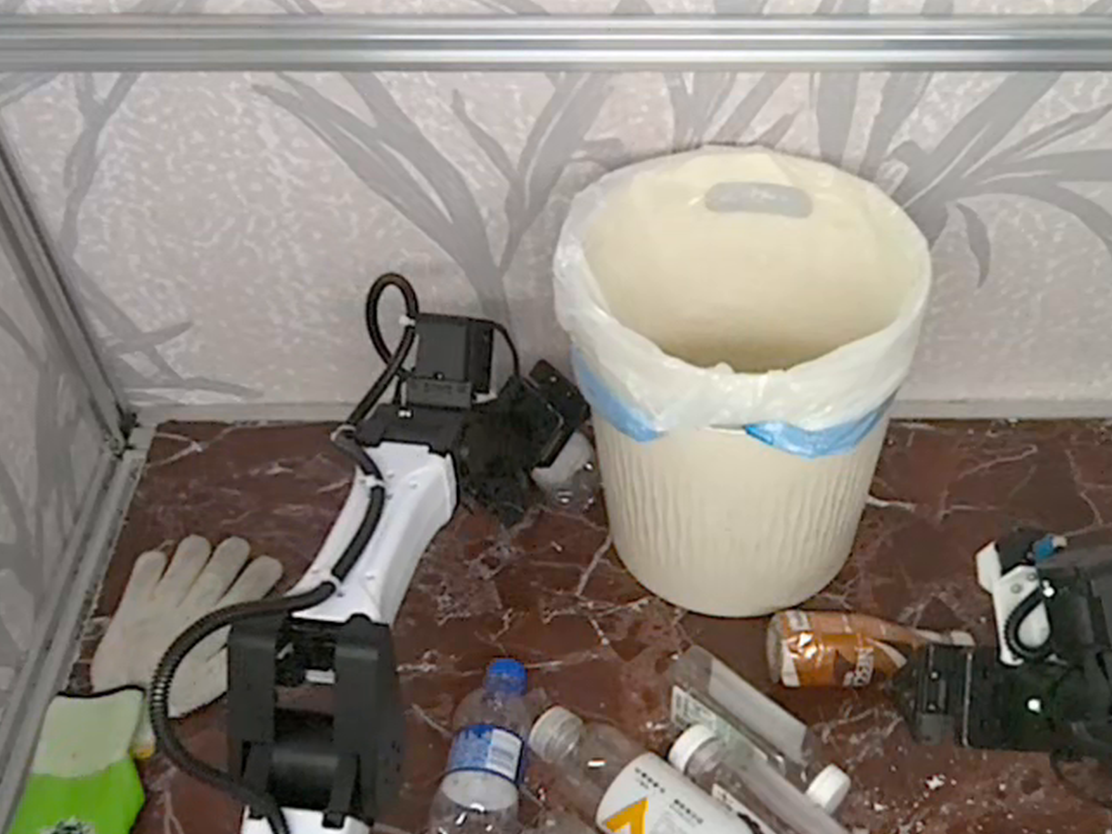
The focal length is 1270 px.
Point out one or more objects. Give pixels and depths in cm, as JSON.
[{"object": "brown coffee drink bottle", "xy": [806, 647], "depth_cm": 100.1}, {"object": "white ribbed trash bin", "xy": [741, 362], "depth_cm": 85.7}, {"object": "translucent white bin liner", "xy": [799, 286], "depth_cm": 106.7}]
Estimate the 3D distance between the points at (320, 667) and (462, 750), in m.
0.199
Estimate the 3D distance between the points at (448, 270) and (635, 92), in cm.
24.7
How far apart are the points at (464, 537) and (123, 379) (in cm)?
39.6
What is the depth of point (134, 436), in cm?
125.3
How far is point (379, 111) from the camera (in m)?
1.036
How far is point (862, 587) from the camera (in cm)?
111.5
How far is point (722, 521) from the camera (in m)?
0.974
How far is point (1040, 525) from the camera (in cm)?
116.8
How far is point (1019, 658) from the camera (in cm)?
83.9
